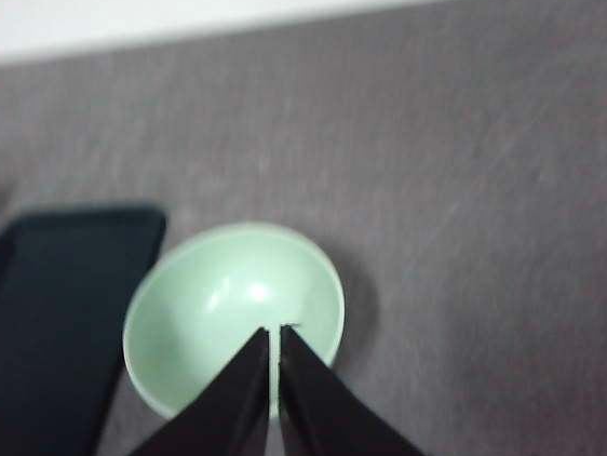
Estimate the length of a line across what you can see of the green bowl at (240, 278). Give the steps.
Real size ≈ 13.8 cm
Edges: (125, 321), (342, 319)
Size in pixels = sqrt((342 - 125)^2 + (321 - 319)^2) = 217 px
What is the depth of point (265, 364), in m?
0.103
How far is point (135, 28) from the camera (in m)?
0.690
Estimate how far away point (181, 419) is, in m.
0.081
